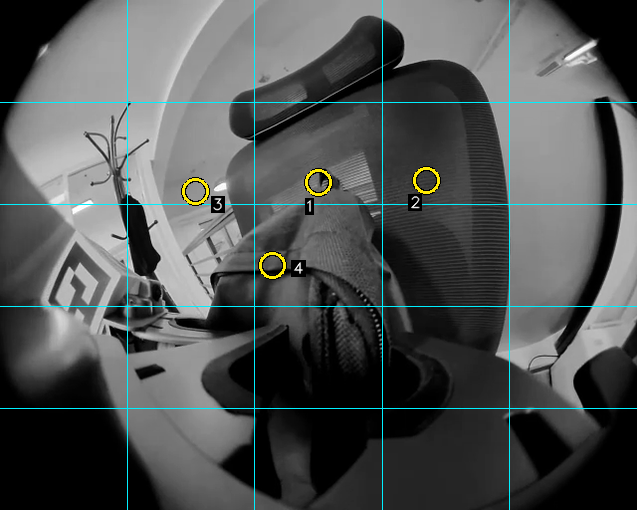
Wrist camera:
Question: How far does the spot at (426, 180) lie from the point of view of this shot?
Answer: 16.1 cm.

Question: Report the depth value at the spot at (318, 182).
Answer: 22.8 cm.

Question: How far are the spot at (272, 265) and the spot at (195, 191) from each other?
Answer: 542.6 cm.

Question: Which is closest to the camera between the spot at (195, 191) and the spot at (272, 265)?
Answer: The spot at (272, 265).

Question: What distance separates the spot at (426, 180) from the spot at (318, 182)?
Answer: 15.8 cm.

